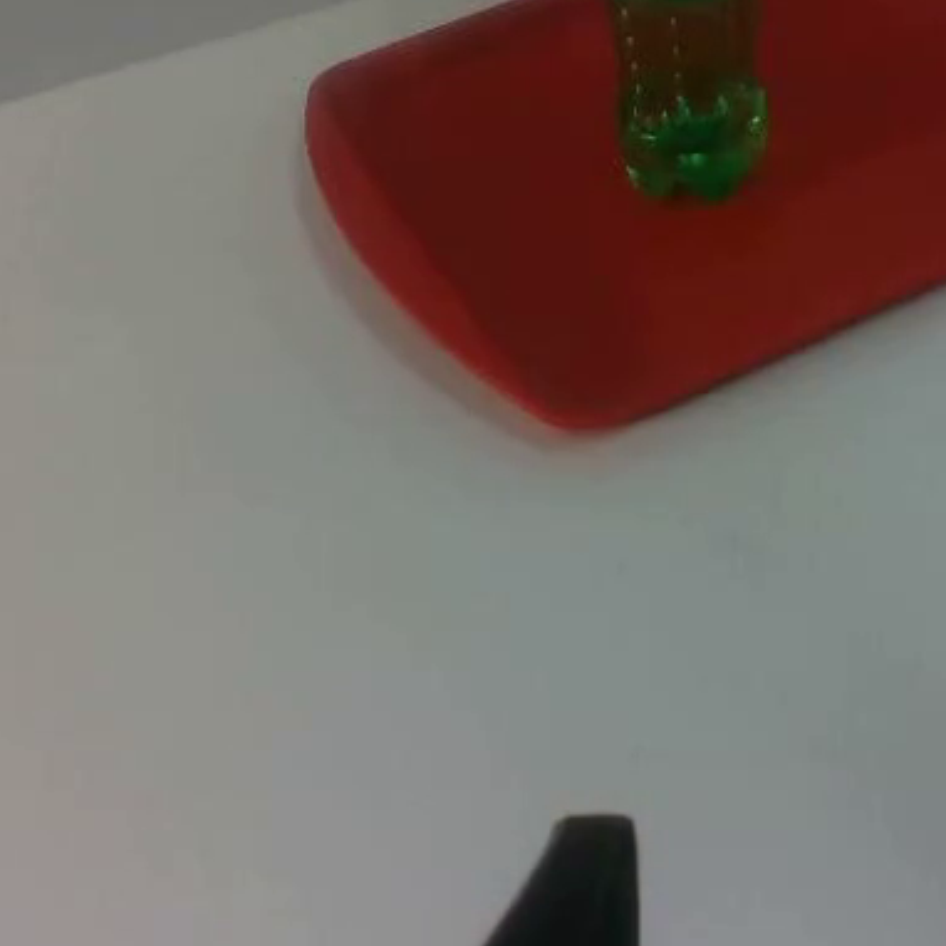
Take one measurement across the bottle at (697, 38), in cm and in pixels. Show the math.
Physical span ≈ 5.2 cm
Edge pixels: (615, 41), (754, 36)
Span in pixels = sqrt((754 - 615)^2 + (41 - 36)^2) = 139 px
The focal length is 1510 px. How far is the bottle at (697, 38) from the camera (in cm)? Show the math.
Distance from the camera = focal length * physical span / span in pixels = 1510 * 5.2 / 139 = 56.5 cm
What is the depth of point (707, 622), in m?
0.486
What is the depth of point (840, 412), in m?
0.544
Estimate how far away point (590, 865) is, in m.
0.103
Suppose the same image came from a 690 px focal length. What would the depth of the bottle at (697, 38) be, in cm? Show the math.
Distance from the camera = focal length * physical span / span in pixels = 690 * 5.2 / 139 = 25.8 cm
